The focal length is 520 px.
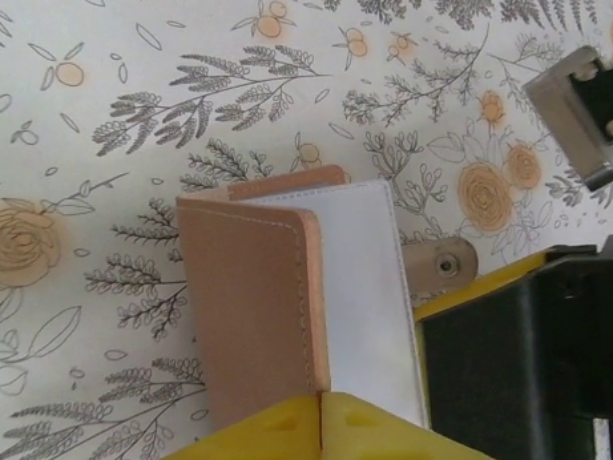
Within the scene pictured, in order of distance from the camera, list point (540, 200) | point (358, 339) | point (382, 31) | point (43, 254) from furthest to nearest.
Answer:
point (540, 200) > point (382, 31) > point (43, 254) > point (358, 339)

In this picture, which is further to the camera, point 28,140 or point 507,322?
point 28,140

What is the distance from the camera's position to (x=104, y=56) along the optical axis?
19.5 centimetres

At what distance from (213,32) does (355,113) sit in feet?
0.24

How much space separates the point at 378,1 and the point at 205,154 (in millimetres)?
133

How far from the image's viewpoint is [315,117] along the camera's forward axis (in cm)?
23.6

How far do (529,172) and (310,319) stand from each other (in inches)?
9.75

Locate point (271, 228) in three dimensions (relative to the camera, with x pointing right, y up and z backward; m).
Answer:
(-0.007, 0.000, -0.106)

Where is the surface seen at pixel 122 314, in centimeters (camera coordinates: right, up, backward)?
(-6.4, -3.0, -18.1)

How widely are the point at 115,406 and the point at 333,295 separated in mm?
99

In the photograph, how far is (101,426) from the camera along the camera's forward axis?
171 millimetres

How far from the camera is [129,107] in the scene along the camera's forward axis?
0.20 metres

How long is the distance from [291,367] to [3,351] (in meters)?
0.11

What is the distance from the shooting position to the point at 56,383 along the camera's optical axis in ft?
0.55

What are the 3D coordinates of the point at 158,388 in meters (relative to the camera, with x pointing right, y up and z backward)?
(-0.052, -0.056, -0.182)

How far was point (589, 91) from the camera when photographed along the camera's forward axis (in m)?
0.15

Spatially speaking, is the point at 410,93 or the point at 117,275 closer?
the point at 117,275

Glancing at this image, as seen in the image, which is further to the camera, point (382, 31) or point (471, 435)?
point (382, 31)

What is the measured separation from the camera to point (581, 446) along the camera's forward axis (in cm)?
14.3

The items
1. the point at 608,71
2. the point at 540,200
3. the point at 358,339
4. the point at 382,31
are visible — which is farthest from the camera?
the point at 540,200

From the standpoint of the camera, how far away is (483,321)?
15.0cm

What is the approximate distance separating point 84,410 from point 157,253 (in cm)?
5.8

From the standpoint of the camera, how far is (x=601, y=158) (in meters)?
0.15
